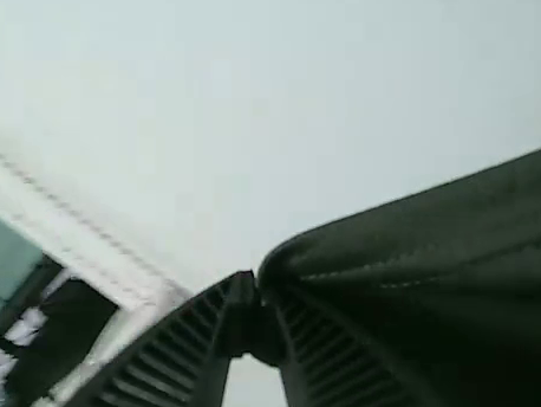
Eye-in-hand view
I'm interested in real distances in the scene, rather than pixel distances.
1. What's the straight distance from the spot at (379, 28) over to the spot at (210, 280)? Tell me briefly.
Close to 29 cm.
2. checking depth order, the spot at (91, 191) or the spot at (379, 28) nearer the camera? Answer in a sentence.
That would be the spot at (379, 28).
3. Please report the distance between the lens and the spot at (210, 280). Answer in a sentence.
I'd estimate 54 cm.
4. Say which is more distant from the camera: the spot at (489, 8) or the spot at (100, 126). Answer in a sentence.
The spot at (100, 126) is the farther one.
5. How far off is the spot at (280, 89) from whoever took this picture? Answer in a sentence.
The depth is 43 cm.
6. What's the depth of the spot at (362, 134) in this frame? Tell me briefly.
Maybe 43 cm.
